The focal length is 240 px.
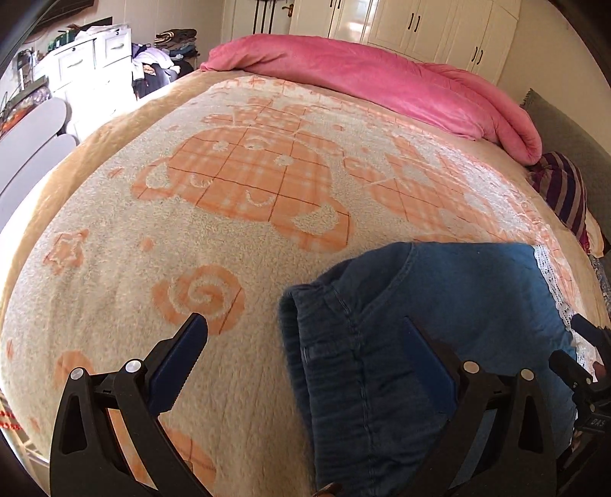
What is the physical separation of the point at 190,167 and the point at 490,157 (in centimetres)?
92.1

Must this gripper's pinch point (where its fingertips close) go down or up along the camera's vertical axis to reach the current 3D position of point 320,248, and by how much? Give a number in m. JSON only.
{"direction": "up", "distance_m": 0.038}

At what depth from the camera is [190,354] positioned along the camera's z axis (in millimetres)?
87

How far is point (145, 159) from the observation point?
0.243m

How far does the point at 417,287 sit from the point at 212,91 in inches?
22.19

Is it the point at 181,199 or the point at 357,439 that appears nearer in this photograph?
the point at 357,439

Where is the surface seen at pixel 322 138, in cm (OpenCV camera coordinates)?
(3.0, -17.8, 33.6)

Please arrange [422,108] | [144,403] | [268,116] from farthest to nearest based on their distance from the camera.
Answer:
[422,108] > [268,116] > [144,403]

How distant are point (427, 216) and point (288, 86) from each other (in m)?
0.435

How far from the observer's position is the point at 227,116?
0.344 metres

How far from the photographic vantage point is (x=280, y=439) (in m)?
0.111

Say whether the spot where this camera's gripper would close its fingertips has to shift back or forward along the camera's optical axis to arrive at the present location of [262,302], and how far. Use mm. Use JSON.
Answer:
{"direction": "forward", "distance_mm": 37}

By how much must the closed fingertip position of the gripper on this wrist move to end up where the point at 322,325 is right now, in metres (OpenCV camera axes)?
(0.012, 0.011, 0.013)

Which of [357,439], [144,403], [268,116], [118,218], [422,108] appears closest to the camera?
[144,403]

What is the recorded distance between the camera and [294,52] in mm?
508

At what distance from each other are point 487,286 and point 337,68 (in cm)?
66.1

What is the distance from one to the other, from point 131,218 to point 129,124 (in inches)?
11.21

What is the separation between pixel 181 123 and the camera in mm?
314

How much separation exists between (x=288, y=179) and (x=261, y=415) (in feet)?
0.752

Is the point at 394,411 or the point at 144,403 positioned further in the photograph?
the point at 394,411

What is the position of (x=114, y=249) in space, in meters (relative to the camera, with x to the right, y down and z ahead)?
(-0.174, -0.003, 0.165)

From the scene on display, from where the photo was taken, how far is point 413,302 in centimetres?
16.7

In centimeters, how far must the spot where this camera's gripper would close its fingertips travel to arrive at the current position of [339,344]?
3.4

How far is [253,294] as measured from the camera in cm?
17.1

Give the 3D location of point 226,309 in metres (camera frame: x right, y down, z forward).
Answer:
(-0.055, 0.041, 0.159)

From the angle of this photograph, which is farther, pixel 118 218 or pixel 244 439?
pixel 118 218

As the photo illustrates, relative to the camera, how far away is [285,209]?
226mm
